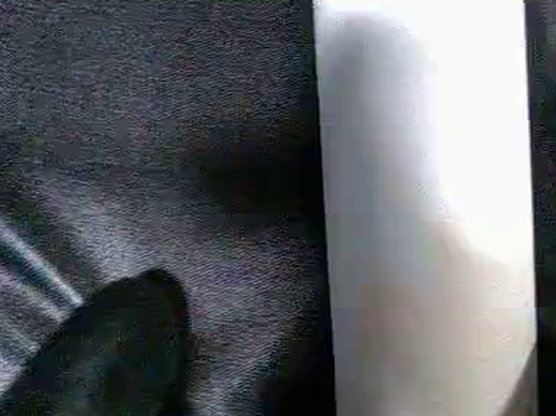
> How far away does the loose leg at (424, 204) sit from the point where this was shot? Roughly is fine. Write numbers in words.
three inches
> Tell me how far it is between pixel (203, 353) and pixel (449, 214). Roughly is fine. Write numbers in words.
two inches
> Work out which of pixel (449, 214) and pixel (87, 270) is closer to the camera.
pixel (449, 214)
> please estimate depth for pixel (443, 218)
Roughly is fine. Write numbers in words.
three inches
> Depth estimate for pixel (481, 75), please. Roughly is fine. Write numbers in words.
three inches
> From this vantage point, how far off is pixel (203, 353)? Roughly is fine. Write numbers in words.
four inches
